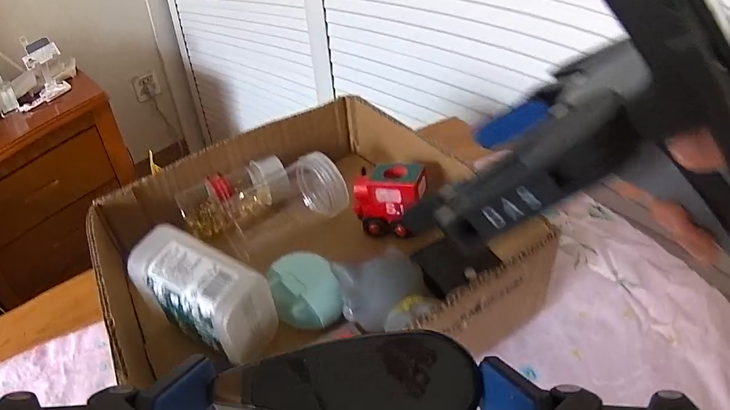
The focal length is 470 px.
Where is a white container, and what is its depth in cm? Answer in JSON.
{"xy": [209, 293], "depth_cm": 24.6}
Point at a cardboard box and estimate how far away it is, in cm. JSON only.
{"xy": [359, 136], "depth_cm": 43.2}
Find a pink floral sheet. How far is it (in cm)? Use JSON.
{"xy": [629, 324], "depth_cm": 28.6}
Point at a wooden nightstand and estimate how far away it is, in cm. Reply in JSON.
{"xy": [20, 196], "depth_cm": 87.0}
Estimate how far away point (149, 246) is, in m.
0.269
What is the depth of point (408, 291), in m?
0.273
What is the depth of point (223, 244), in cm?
37.7
